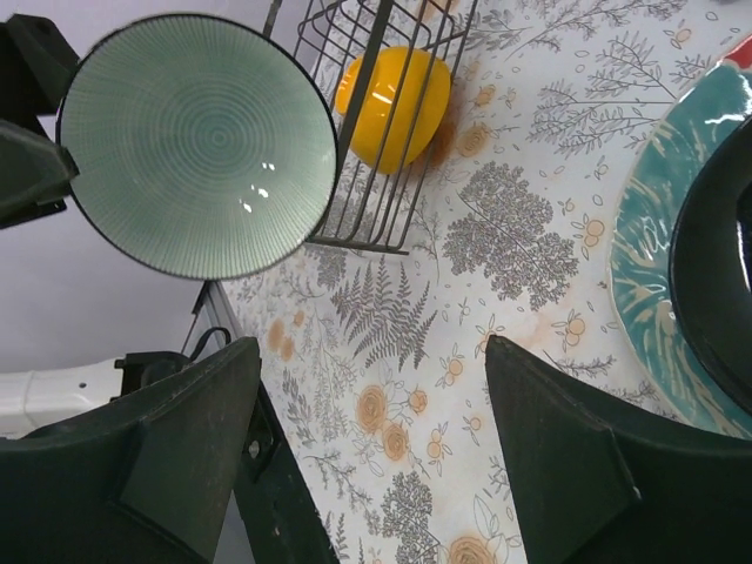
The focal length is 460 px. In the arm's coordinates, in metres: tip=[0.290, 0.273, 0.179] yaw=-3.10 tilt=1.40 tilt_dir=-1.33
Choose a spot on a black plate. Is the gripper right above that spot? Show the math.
Black plate: at (711, 246)
Going straight down, the gripper lands at: (611, 405)
Offset right in the picture ≈ 0.075 m
Offset up in the picture ≈ 0.044 m
Picture right, in the arm's axes = (cos(yaw), sin(yaw)) = (cos(-3.10), sin(-3.10)) = (-0.999, -0.042)
Picture up, in the arm's axes = (-sin(yaw), cos(yaw)) = (0.042, -0.999)
Move = offset right × picture right + offset up × picture up = 0.075 × (-0.999, -0.042) + 0.044 × (0.042, -0.999) = (-0.073, -0.047) m
Goal = tip + move = (0.290, 0.273) + (-0.073, -0.047) = (0.217, 0.226) m
Distance to move = √((-0.073)² + (-0.047)²) = 0.087 m
Lined up (within 0.02 m)? 0.087 ≥ 0.02, so no
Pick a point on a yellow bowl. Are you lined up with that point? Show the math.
Yellow bowl: at (390, 61)
Going straight down, the gripper lands at: (611, 405)
Offset right in the picture ≈ -0.079 m
Offset up in the picture ≈ 0.272 m
Picture right, in the arm's axes = (cos(yaw), sin(yaw)) = (cos(-3.10), sin(-3.10)) = (-0.999, -0.042)
Picture up, in the arm's axes = (-sin(yaw), cos(yaw)) = (0.042, -0.999)
Move = offset right × picture right + offset up × picture up = -0.079 × (-0.999, -0.042) + 0.272 × (0.042, -0.999) = (0.090, -0.268) m
Goal = tip + move = (0.290, 0.273) + (0.090, -0.268) = (0.380, 0.005) m
Distance to move = √(0.090² + (-0.268)²) = 0.283 m
Lined up (within 0.02 m)? 0.283 ≥ 0.02, so no
